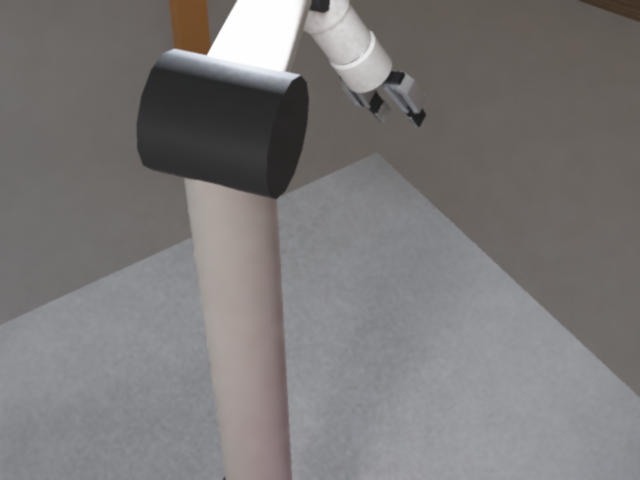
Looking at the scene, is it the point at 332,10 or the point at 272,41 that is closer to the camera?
the point at 272,41

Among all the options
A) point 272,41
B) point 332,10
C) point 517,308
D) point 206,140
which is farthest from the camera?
point 517,308

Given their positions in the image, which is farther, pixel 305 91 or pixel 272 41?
pixel 272 41

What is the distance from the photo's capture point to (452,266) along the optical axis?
1.603 m

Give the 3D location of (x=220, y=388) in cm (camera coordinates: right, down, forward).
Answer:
(-8.1, 12.0, 90.6)

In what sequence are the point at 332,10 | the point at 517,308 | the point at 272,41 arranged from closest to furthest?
the point at 272,41 → the point at 332,10 → the point at 517,308

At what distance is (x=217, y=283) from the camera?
800 mm

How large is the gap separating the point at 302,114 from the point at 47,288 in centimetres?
193.3

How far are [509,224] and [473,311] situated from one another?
1.191m

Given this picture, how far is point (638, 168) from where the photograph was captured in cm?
284.1

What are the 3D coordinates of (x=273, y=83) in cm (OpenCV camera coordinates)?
(-2.9, -9.7, 69.1)

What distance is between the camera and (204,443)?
1393 mm

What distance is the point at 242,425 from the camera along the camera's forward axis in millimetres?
929

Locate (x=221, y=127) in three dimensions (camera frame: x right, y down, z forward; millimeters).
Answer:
(-60, -69, 684)

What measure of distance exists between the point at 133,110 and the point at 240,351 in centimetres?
223.8

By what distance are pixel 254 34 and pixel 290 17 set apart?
97mm

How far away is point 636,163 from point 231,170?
2.332 meters

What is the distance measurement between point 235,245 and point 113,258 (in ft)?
6.252

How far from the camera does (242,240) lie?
763 mm

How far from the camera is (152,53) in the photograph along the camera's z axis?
10.441 ft

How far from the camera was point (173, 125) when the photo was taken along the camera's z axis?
692 mm

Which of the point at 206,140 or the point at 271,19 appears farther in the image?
the point at 271,19

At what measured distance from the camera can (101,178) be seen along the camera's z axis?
281.6 centimetres
